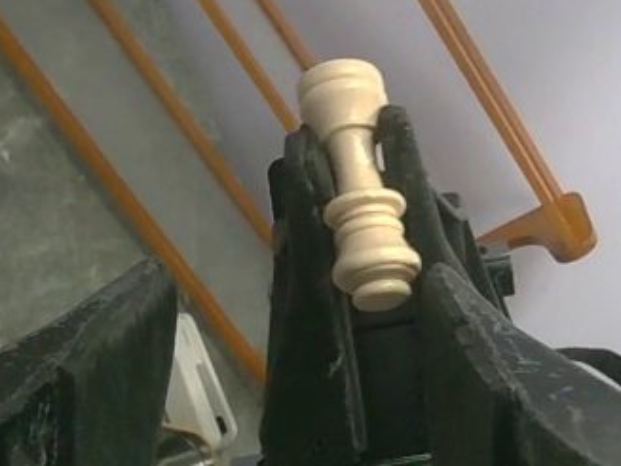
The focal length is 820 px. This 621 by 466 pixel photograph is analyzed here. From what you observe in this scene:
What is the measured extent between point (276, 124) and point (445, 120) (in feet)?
0.60

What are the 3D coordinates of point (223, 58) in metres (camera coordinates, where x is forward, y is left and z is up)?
(0.917, 0.098, 0.198)

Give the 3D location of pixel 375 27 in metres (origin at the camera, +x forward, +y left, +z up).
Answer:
(0.882, -0.071, 0.224)

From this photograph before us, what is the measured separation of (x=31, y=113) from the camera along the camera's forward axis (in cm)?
62.9

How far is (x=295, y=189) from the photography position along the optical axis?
0.522 ft

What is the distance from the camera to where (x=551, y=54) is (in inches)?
32.07

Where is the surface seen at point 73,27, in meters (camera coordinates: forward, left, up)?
(0.715, 0.208, 0.181)

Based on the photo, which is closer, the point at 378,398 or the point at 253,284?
the point at 378,398

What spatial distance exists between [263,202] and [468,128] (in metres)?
0.23

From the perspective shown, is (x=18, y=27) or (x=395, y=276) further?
(x=18, y=27)

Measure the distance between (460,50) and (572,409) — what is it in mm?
581

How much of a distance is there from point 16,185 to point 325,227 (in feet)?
1.55

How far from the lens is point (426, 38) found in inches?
33.95

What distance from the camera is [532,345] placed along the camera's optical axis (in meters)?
0.10

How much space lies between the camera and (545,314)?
83.5 centimetres

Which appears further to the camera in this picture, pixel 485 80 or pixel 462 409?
pixel 485 80

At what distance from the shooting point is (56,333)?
10.8 cm

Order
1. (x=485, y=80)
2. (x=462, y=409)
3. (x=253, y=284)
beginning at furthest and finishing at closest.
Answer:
(x=253, y=284) > (x=485, y=80) > (x=462, y=409)

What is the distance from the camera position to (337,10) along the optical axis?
2.946ft

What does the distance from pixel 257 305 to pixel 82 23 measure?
0.30m

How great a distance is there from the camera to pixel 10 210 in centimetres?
56.3

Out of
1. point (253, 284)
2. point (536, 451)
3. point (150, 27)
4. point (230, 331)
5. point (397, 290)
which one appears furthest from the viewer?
point (150, 27)

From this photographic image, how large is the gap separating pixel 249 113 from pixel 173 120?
0.13 meters
